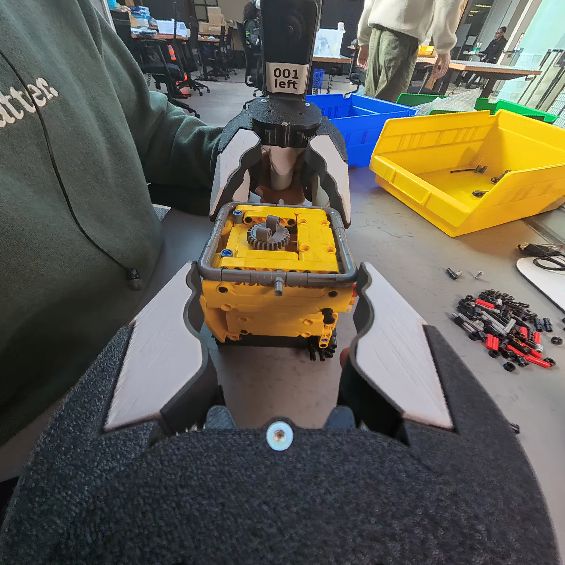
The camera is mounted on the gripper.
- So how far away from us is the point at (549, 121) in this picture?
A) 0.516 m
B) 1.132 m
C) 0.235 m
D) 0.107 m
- A
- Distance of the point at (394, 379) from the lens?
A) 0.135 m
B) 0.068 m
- B
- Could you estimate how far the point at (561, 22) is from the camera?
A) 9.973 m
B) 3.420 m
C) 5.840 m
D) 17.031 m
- B
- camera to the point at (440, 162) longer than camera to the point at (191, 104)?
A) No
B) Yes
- A
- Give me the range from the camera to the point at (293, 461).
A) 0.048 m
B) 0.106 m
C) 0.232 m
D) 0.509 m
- A
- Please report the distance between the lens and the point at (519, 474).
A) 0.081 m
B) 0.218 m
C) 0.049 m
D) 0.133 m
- C
